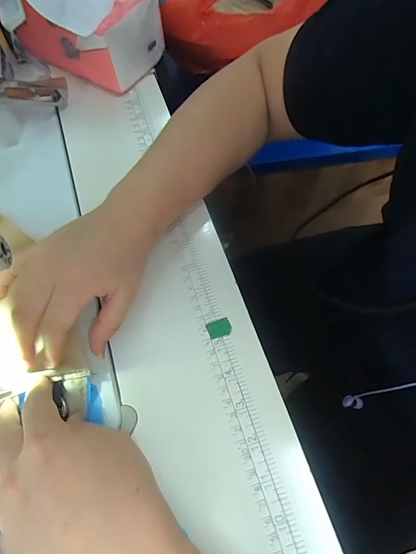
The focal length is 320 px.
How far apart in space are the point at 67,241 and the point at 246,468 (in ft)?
0.679

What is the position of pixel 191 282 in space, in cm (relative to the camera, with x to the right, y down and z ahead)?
(-1.5, 0.7, 28.1)

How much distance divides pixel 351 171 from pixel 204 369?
530 mm

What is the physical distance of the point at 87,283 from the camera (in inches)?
8.68

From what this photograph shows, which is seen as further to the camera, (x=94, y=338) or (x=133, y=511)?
(x=94, y=338)

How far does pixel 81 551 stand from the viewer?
0.136 m

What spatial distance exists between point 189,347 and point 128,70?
31.5cm

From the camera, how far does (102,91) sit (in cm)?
38.8

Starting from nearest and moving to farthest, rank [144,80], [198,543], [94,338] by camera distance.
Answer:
1. [198,543]
2. [94,338]
3. [144,80]

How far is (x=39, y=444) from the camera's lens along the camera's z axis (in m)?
0.160

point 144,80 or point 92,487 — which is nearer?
point 92,487

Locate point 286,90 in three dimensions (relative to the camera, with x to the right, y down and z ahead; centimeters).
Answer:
(7.0, -16.2, 29.9)

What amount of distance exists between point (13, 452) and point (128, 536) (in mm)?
87

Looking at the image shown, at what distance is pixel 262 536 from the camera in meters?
0.197

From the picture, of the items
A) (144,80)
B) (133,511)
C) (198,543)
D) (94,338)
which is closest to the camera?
(133,511)

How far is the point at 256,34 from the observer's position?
0.430 m

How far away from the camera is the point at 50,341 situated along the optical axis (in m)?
0.218

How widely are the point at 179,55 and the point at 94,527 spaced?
0.558 metres

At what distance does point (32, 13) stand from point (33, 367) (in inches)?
14.57

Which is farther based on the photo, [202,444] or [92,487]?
[202,444]

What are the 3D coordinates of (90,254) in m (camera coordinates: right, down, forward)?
(-0.085, -0.014, 0.230)

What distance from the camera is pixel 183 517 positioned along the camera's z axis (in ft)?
0.653

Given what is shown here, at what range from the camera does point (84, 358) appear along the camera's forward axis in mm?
244
